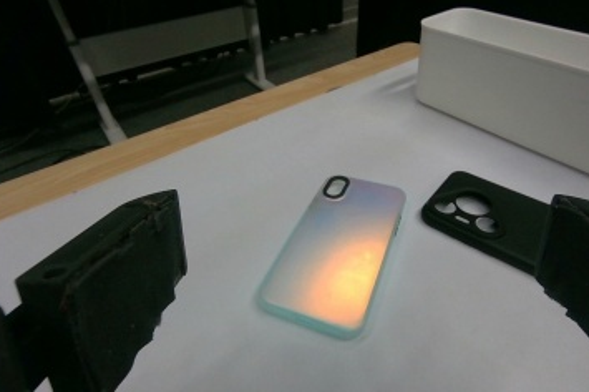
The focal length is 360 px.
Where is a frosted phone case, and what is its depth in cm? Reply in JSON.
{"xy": [317, 288], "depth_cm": 24.2}
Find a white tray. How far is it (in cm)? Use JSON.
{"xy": [569, 92], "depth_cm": 31.3}
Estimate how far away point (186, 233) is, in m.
0.289
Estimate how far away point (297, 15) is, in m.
2.349
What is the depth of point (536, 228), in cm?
27.7
